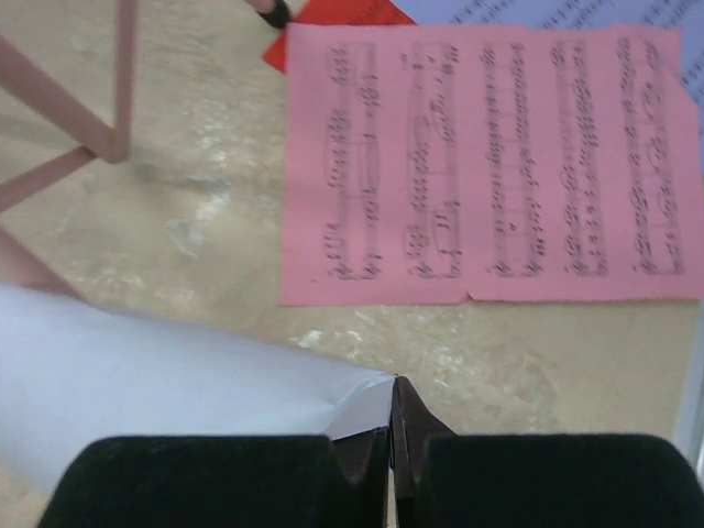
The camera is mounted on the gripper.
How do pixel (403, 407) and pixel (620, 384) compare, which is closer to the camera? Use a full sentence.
For pixel (403, 407) versus pixel (620, 384), closer to the camera is pixel (403, 407).
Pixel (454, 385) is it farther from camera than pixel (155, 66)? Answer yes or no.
No
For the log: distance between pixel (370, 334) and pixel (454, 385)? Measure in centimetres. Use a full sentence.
The actual distance between pixel (370, 334) and pixel (454, 385) is close to 6.5 cm.
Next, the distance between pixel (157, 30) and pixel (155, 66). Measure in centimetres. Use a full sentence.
The estimated distance from pixel (155, 66) to pixel (157, 30) is 3.0 cm.
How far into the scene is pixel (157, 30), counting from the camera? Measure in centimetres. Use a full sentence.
Pixel (157, 30) lies at roughly 37.0 cm from the camera.
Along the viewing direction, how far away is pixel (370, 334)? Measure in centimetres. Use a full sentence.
In camera coordinates, pixel (370, 334) has a depth of 31.6 cm.
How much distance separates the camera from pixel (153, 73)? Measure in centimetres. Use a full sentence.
The camera sees pixel (153, 73) at a depth of 36.3 cm.
